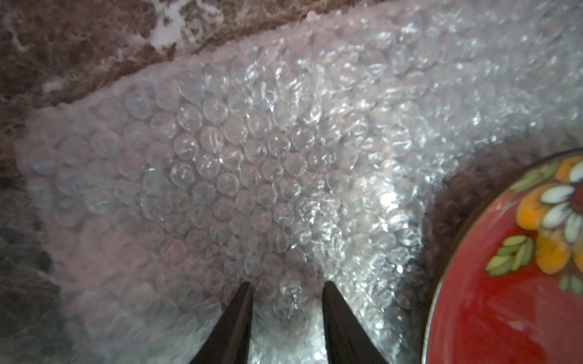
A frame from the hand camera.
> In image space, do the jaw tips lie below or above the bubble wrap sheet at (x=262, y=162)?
In the 2D image, the jaw tips are below the bubble wrap sheet at (x=262, y=162).
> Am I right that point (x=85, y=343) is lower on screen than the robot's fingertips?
Yes.
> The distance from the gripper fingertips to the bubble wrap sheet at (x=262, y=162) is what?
I estimate 5.8 cm.
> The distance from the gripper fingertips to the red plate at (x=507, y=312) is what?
I estimate 10.8 cm.
